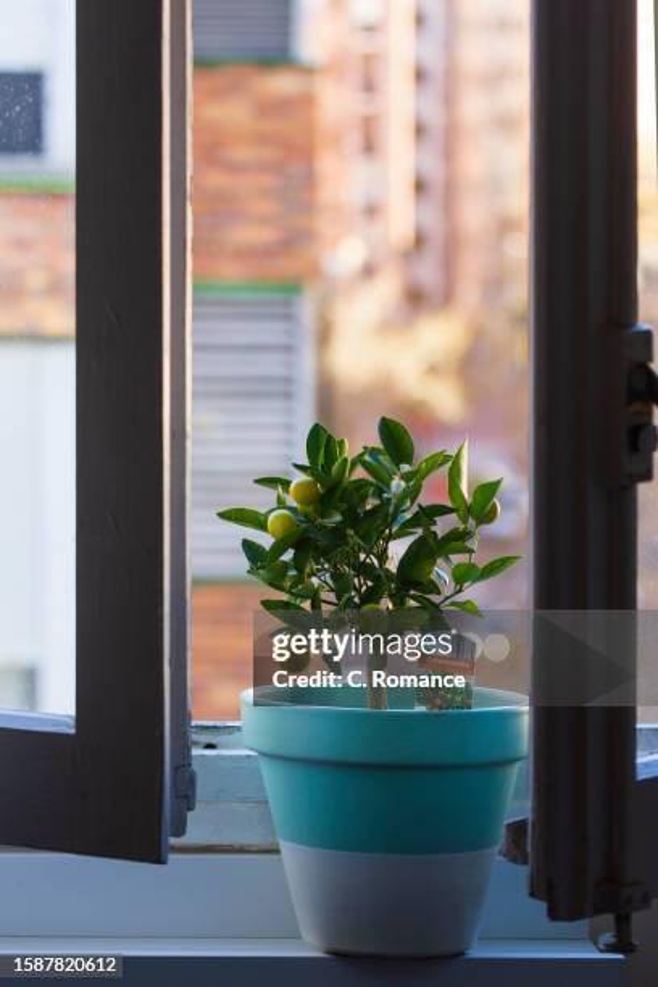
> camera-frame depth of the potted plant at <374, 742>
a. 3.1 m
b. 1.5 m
b
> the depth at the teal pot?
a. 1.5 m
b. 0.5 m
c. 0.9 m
a
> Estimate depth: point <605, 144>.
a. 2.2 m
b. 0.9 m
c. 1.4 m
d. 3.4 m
c
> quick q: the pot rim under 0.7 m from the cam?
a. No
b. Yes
a
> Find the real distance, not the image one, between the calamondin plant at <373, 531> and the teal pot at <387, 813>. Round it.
0.2 m
